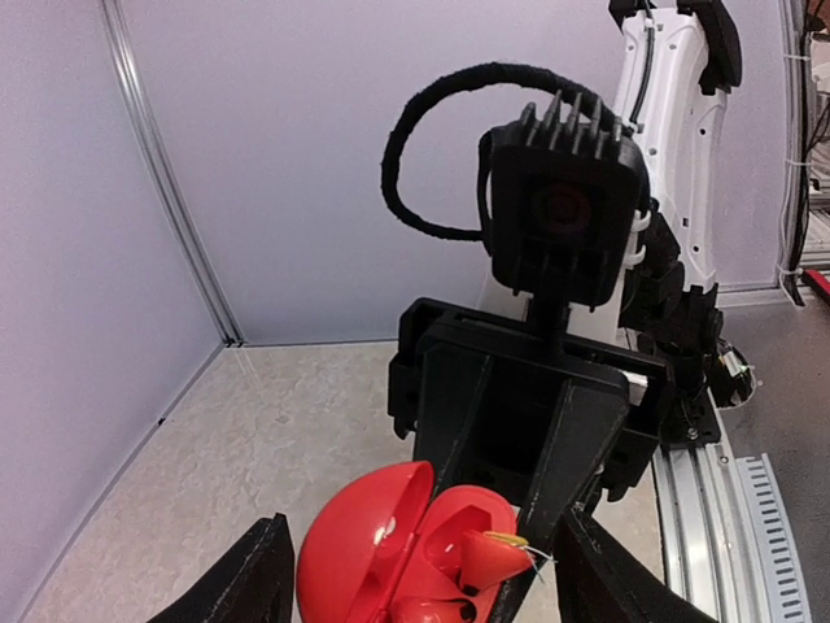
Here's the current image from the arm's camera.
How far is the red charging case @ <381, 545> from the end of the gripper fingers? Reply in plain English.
Straight-line range from the fingertips to the red charging case @ <381, 545>: 0.7 inches.
